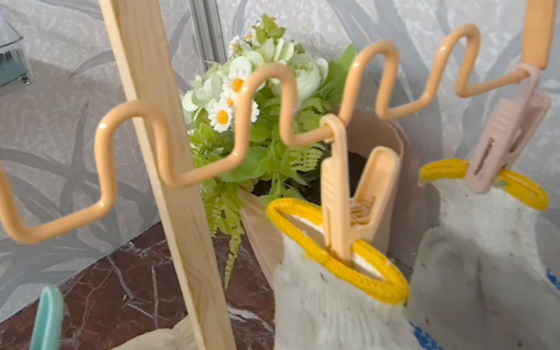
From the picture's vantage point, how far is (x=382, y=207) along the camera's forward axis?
20.4cm

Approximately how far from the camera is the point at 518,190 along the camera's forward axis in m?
0.26

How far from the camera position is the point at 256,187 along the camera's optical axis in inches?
16.96

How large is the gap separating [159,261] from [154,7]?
533mm

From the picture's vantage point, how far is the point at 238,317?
574mm

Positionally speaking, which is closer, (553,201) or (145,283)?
(553,201)

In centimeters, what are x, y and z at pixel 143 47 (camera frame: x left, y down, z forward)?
(6.2, -5.3, 18.1)

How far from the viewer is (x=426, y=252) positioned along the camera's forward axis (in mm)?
292

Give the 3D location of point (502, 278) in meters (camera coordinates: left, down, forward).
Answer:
(-0.111, 0.049, 0.261)

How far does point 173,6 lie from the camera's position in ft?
2.16

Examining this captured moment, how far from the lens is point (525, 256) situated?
254 mm

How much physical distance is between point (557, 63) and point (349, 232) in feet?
0.98

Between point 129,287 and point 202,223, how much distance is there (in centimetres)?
43.7

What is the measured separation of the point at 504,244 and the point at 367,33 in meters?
0.31

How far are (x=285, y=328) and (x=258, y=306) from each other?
0.33 m

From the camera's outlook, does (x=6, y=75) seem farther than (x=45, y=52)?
No

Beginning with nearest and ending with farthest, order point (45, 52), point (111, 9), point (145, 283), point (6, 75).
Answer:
point (111, 9)
point (6, 75)
point (45, 52)
point (145, 283)

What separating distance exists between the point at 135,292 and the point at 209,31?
15.99 inches

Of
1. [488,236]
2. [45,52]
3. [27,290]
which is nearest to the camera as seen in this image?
[488,236]

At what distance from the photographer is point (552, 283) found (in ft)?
0.83

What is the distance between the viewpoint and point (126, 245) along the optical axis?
0.68 metres

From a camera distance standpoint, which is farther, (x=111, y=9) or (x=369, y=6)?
(x=369, y=6)

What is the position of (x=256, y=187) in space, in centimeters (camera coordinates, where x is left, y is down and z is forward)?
(2.8, 1.1, 43.4)
